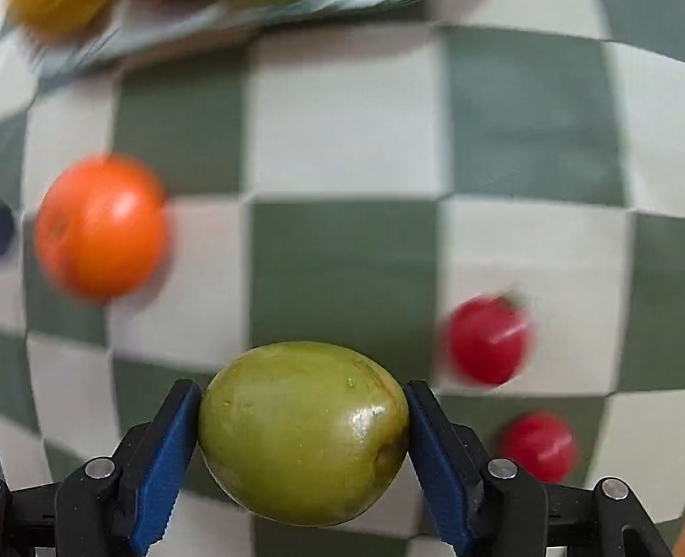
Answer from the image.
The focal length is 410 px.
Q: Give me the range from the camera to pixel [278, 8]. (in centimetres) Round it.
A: It's about 13 centimetres away.
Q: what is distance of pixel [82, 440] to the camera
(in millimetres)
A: 191 millimetres or so.
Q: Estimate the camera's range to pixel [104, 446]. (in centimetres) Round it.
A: I'd say 19 centimetres.
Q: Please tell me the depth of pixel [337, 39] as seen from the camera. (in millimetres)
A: About 149 millimetres from the camera.
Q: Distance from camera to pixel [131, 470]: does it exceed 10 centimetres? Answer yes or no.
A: no
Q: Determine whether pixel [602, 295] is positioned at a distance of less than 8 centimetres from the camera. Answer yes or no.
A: no
